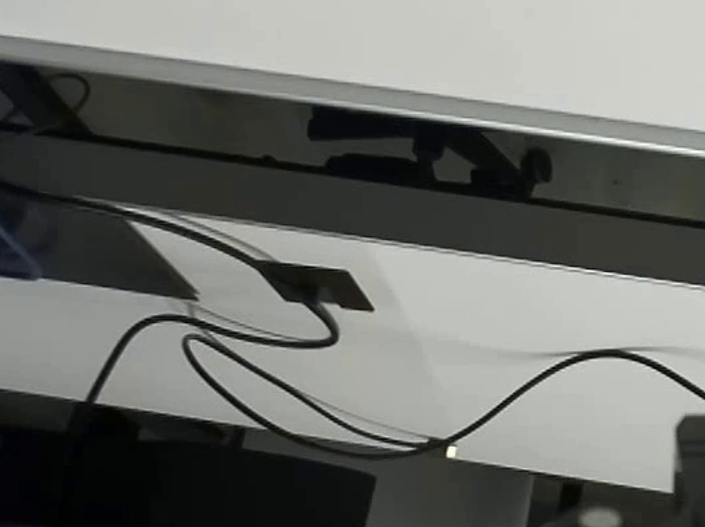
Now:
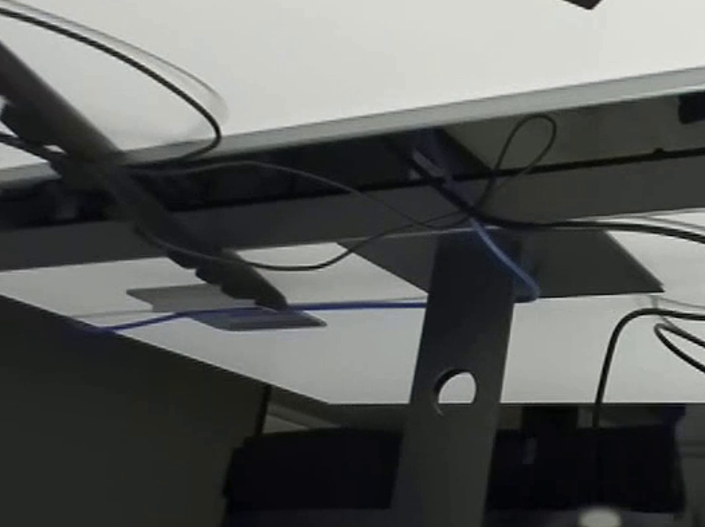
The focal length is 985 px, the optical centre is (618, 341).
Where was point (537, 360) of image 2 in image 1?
[52, 348]
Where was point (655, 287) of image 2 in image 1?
[190, 294]
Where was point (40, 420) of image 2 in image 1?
out of view
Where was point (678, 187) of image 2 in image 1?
[208, 190]
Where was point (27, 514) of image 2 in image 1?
out of view
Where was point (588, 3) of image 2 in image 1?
out of view
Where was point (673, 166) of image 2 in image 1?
[207, 167]
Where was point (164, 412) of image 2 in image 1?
out of view
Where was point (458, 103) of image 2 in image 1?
out of view
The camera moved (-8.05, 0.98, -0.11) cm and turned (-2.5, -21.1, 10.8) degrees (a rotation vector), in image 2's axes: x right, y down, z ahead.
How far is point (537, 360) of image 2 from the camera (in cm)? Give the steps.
In image 1: (52, 348)
Lens distortion: small
Corrected for the turn = (52, 348) rotated by (2.5, 21.1, -10.8) degrees = (470, 368)
Disparity in x = 470 - 537 = -67 px
Pixels from centre = 470 - 618 = -148 px
Depth = (focal length * move right - pixels from centre * move ahead) / disparity = (985 * (-8.05) - (-148) * (-0.11)) / (-67) = (-7929.25 - 16.28) / (-67) = -7945.53 / (-67) = 118.6 cm
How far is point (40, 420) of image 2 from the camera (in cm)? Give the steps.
In image 1: out of view, so can't triangulate
Depth ≈ 127.5 cm
